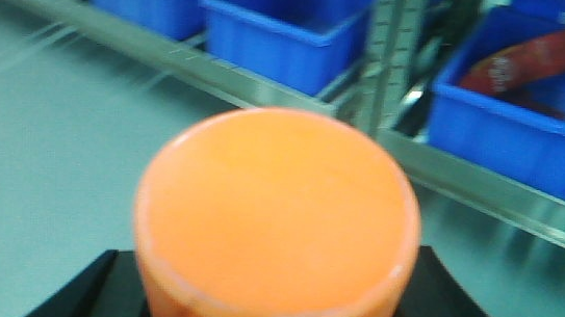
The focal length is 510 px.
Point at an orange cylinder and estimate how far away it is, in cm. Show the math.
Location: (277, 241)
Opposite edges: (136, 257), (416, 257)
Size in the image = 416 - 136 = 280 px
True size ≈ 4.6 cm
Depth = focal length * true size / size in the image = 510 * 4.6 / 280 = 8.4 cm
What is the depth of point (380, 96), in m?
1.268
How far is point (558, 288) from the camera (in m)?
1.246
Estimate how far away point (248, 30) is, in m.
1.260
